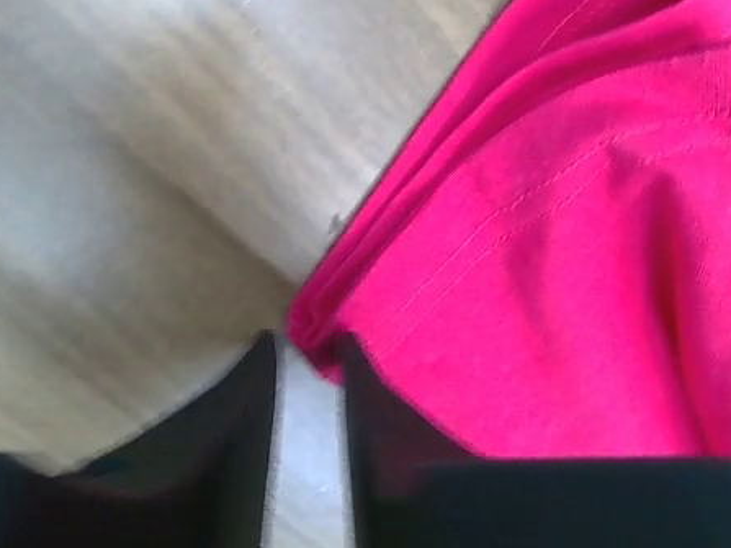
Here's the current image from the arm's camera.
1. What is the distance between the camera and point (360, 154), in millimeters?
148 mm
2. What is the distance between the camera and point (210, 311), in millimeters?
148 mm
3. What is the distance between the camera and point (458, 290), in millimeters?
161 mm
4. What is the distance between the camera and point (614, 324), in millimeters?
171 mm
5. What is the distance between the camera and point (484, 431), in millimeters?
89 mm
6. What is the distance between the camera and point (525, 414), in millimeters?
177 mm
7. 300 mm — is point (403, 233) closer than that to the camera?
Yes
